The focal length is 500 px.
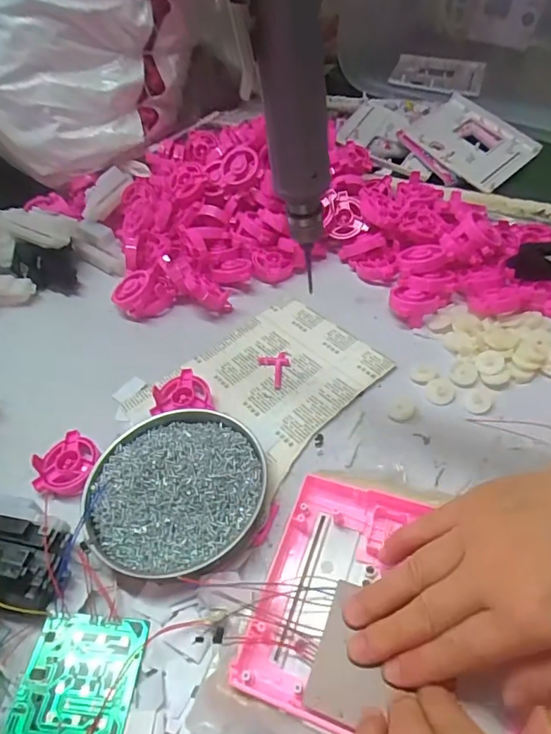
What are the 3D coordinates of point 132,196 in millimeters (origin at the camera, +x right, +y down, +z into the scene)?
(-179, -214, 624)

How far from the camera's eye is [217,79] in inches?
30.77

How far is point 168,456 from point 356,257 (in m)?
0.297

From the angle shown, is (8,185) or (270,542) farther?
(8,185)

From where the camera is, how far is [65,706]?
0.960ft

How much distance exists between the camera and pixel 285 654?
283 mm

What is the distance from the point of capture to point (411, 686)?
0.826ft

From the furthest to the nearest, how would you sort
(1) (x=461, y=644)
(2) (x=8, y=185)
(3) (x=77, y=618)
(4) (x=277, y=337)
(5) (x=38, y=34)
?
(2) (x=8, y=185) > (5) (x=38, y=34) > (4) (x=277, y=337) > (3) (x=77, y=618) > (1) (x=461, y=644)

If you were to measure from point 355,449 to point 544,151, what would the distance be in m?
0.503

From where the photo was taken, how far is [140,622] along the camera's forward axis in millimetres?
327

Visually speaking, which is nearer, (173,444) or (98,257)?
(173,444)

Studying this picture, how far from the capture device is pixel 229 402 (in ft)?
1.461

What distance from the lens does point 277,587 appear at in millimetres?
288

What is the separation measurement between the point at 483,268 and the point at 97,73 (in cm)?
51.3

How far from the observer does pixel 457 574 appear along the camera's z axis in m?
0.248

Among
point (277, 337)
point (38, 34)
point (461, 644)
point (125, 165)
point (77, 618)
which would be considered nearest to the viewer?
point (461, 644)

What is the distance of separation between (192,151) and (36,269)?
0.251 m

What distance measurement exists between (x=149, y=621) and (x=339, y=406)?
0.217m

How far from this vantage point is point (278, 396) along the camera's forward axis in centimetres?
44.5

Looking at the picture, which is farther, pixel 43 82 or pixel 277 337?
pixel 43 82

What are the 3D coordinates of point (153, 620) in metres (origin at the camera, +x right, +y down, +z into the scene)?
(-0.080, 0.168, 0.328)

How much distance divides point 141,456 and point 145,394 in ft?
0.281

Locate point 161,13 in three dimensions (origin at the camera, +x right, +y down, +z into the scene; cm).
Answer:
(-14.2, -44.0, 61.7)
